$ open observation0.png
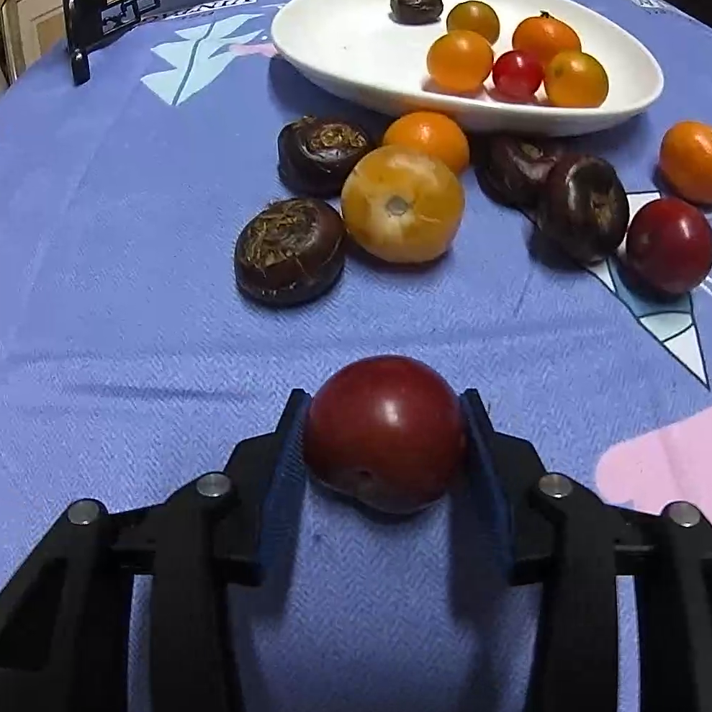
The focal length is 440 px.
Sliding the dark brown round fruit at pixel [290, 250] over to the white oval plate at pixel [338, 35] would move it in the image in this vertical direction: up.
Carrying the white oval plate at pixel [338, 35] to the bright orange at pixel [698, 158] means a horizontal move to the right in the frame.
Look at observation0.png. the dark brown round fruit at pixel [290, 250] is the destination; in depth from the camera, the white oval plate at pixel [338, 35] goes closer
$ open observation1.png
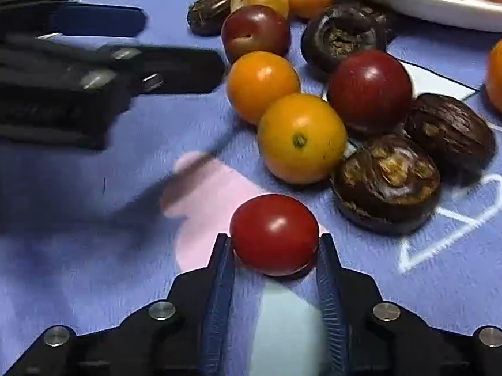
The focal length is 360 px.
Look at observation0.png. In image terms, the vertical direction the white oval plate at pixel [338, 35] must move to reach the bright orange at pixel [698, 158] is down.
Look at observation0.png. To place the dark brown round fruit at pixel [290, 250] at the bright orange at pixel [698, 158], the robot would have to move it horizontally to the right in the image.
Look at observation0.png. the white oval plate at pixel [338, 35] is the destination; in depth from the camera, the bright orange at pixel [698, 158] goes farther
